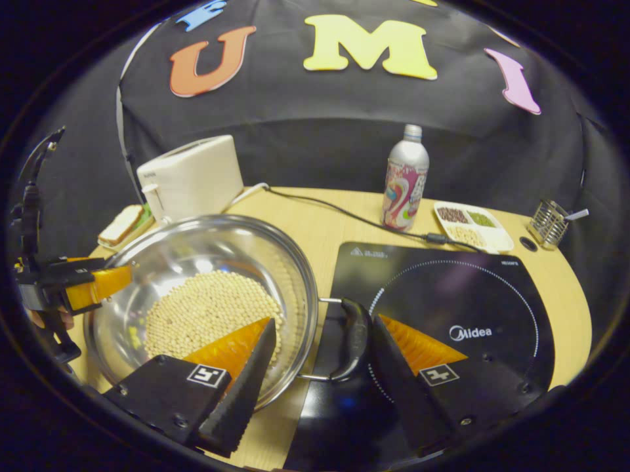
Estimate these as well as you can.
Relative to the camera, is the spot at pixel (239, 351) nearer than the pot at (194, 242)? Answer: Yes.
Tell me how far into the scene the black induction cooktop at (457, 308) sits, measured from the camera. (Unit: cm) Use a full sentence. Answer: From the lens, the black induction cooktop at (457, 308) is about 16.1 centimetres away.
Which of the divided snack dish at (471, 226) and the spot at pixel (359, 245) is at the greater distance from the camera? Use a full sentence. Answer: Between the divided snack dish at (471, 226) and the spot at pixel (359, 245), the more distant from the lens is the divided snack dish at (471, 226).
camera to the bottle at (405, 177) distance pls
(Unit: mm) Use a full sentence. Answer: Measured from the camera, the bottle at (405, 177) is 289 millimetres away.
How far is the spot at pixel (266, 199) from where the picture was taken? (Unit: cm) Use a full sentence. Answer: The z-distance from the camera to the spot at pixel (266, 199) is 46.5 centimetres.
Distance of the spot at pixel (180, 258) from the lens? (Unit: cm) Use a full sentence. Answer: The range from the camera to the spot at pixel (180, 258) is 23.4 centimetres.
